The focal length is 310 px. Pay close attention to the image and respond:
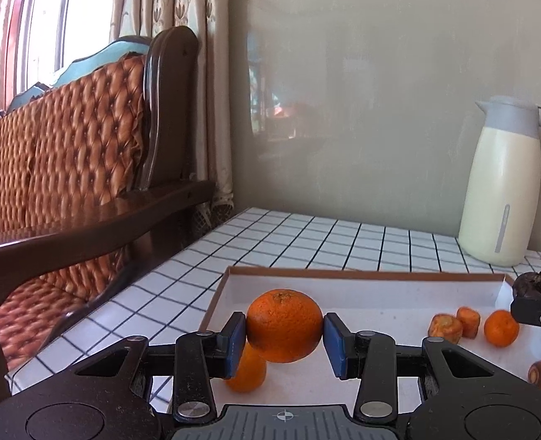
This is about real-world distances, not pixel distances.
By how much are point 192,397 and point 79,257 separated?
37.0 cm

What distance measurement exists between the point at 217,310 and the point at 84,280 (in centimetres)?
50.6

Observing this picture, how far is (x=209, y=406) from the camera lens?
0.060 metres

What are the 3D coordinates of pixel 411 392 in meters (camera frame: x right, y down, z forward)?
(0.111, 0.135, 0.201)

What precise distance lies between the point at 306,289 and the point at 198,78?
519mm

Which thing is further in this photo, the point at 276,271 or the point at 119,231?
the point at 119,231

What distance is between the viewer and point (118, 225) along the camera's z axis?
1.350 feet

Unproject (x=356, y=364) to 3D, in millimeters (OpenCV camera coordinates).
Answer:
(28, 47, 91)

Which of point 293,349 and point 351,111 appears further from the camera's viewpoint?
point 351,111

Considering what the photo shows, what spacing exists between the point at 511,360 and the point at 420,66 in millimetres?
521

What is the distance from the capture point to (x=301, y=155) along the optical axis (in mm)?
647

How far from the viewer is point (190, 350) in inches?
3.36

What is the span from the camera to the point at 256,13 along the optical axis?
0.586 meters

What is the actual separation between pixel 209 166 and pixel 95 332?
0.472 metres

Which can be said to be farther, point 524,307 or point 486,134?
point 486,134

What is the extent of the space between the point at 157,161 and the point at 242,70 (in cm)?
28.1

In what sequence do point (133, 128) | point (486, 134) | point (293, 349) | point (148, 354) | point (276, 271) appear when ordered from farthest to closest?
1. point (133, 128)
2. point (486, 134)
3. point (276, 271)
4. point (293, 349)
5. point (148, 354)

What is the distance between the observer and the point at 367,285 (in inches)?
12.26

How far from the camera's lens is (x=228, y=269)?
1.053ft

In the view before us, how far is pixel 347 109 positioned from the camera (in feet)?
1.909

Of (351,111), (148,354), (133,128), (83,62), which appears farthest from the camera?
(83,62)

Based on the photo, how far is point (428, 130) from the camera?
528 millimetres

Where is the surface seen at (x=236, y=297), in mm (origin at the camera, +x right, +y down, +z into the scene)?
(-37, 82, 323)
